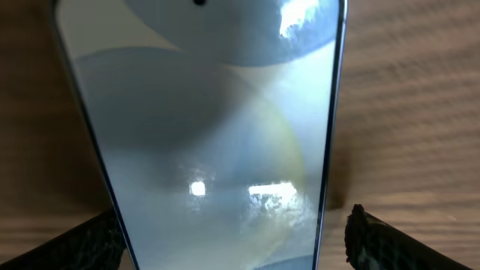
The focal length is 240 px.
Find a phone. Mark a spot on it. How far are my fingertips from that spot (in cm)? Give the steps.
Where the fingertips would meet: at (238, 221), depth ≈ 9.5 cm
Phone: at (205, 75), depth ≈ 6.9 cm
Ahead = object depth - fingertip depth = 6.9 - 9.5 = -2.6 cm
Right of the fingertips ≈ -0.9 cm
Down from the fingertips ≈ -5.1 cm
Total distance = √(ahead² + right² + down²) = √((-2.6)² + (-0.9)² + (-5.1)²) = 5.8 cm
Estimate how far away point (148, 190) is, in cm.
8.4
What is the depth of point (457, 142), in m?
0.094
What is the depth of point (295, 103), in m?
0.075
